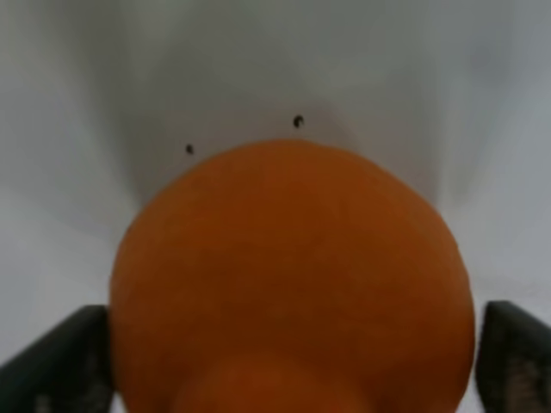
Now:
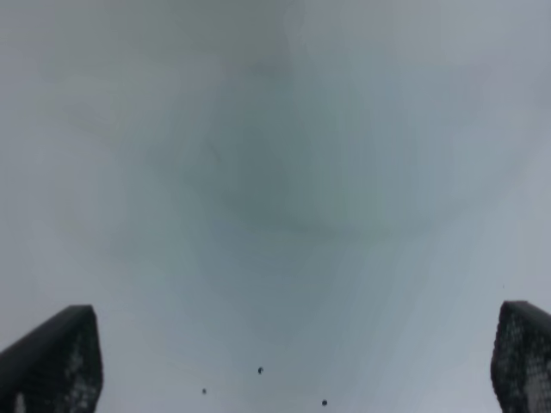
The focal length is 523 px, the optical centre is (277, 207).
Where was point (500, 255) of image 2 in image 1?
out of view
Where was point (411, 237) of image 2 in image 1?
out of view
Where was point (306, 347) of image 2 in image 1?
[422, 52]
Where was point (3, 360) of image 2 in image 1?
on the gripper
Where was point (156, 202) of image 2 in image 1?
out of view
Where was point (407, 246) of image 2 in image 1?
out of view
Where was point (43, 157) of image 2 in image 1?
out of view
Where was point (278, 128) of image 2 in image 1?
out of view
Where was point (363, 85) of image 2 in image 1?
out of view
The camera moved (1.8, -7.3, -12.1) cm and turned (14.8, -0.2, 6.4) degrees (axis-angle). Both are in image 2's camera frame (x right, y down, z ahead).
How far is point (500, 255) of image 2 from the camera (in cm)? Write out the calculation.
In image 1: out of view, so can't triangulate
Estimated depth ≈ 24.2 cm
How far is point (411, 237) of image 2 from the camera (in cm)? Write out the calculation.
In image 1: out of view, so can't triangulate
Estimated depth ≈ 24.2 cm
